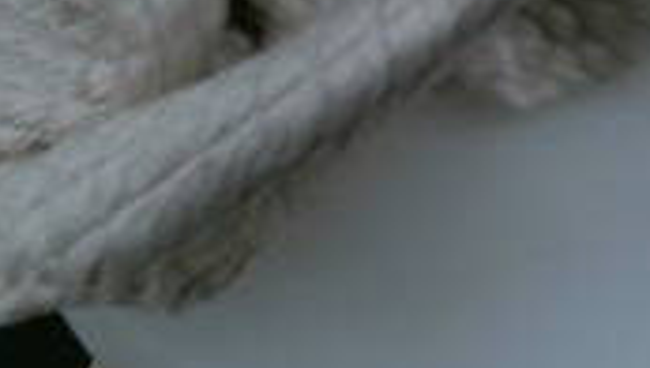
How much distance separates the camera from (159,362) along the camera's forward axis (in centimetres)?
5.8

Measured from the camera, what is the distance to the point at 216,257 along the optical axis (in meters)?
0.06

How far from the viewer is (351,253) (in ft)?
0.19

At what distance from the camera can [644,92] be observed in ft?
0.20

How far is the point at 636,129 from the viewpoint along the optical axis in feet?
0.20

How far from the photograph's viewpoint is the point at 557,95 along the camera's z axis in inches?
2.41

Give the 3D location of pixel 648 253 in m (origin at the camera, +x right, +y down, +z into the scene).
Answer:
(0.023, 0.005, 0.056)

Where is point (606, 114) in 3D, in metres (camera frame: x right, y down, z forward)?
(0.022, -0.005, 0.061)

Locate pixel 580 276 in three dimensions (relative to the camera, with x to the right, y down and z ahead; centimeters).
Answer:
(1.8, 0.6, 5.6)

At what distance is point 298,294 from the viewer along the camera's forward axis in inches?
2.26

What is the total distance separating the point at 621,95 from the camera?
62 mm

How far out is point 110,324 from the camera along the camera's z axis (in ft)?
0.20
